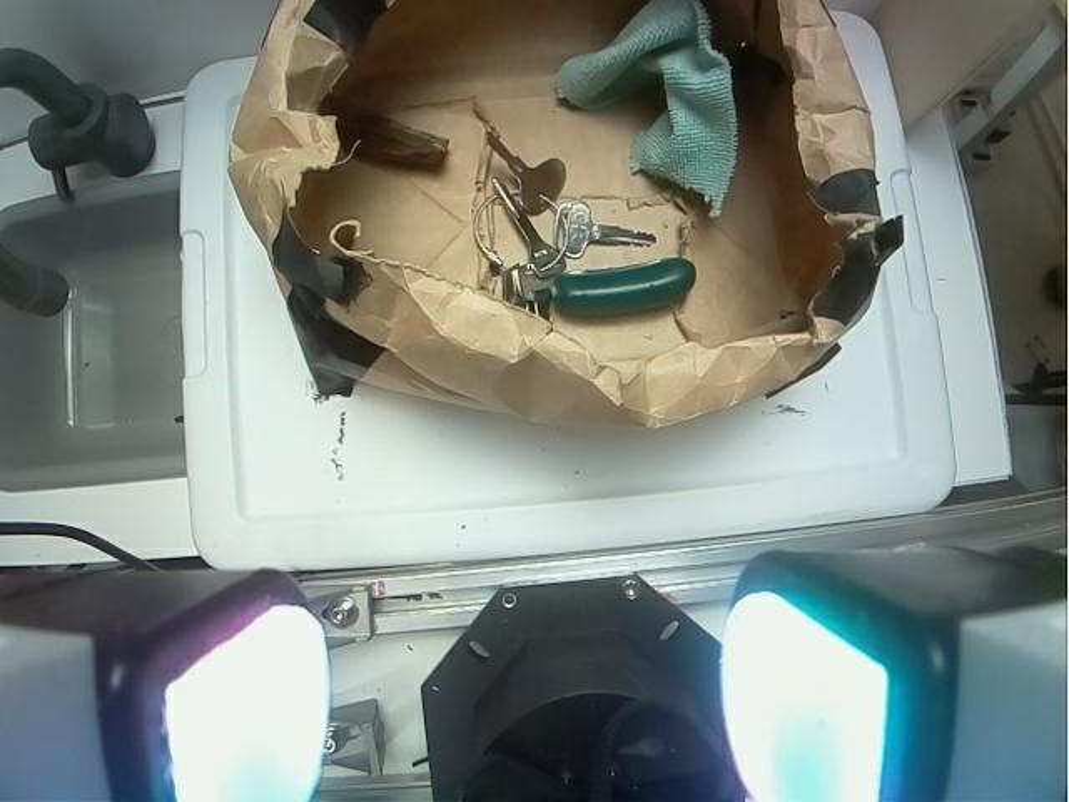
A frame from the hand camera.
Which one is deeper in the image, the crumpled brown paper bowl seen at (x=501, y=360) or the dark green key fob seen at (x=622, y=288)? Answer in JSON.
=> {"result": "dark green key fob"}
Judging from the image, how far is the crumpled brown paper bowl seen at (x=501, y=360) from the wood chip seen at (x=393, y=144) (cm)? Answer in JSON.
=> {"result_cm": 17.1}
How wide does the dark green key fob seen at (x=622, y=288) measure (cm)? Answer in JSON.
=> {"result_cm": 2.4}
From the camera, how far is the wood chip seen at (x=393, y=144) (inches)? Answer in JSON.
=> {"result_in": 11.3}
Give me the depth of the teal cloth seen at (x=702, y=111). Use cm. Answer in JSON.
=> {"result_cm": 25.1}
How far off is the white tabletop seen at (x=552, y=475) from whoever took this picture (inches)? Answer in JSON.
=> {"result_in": 11.5}
